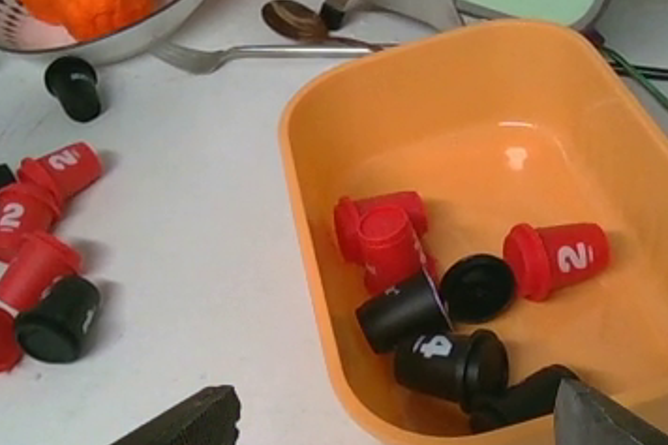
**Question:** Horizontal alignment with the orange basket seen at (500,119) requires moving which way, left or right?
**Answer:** Right, I think.

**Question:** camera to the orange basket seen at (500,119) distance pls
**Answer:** I'd say 42.6 cm.

